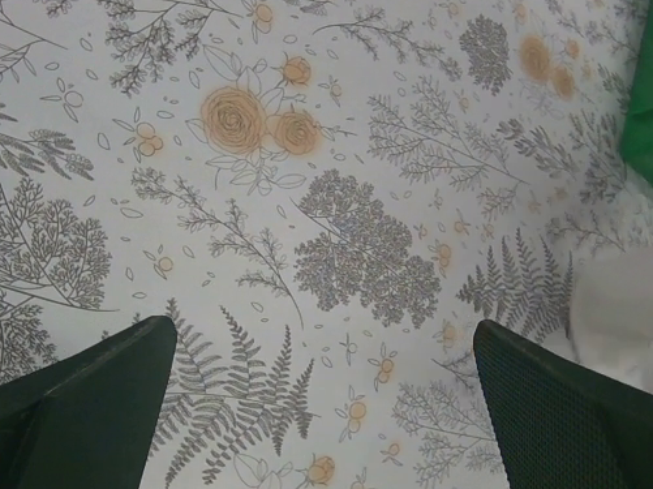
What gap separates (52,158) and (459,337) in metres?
0.290

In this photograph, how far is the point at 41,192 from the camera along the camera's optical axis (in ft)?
0.811

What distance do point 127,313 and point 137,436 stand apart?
0.503 ft

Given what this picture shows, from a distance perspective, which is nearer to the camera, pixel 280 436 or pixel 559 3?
pixel 280 436

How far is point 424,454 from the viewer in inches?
14.06

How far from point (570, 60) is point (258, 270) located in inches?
14.24

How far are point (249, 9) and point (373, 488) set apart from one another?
314 millimetres

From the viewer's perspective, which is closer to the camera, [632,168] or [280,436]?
[280,436]

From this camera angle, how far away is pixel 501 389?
125mm

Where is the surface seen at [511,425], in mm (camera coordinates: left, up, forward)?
(-43, -43, 118)

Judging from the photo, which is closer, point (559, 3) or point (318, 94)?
point (318, 94)

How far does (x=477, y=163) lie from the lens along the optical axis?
0.402 meters

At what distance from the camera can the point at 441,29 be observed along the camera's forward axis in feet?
1.281

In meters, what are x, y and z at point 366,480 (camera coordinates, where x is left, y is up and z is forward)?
(-0.027, -0.157, 0.331)

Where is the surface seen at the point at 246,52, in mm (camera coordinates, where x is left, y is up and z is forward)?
(47, 114, 308)

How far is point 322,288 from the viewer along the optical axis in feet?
1.062

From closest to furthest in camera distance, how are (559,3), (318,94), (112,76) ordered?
(112,76) < (318,94) < (559,3)

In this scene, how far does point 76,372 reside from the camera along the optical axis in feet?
0.322

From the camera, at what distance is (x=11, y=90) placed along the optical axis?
24.4 centimetres

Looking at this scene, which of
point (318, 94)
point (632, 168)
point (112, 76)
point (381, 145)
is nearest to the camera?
point (112, 76)

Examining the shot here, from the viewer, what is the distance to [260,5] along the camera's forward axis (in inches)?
12.39

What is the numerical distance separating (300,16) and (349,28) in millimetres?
37

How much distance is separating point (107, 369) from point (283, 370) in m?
0.208
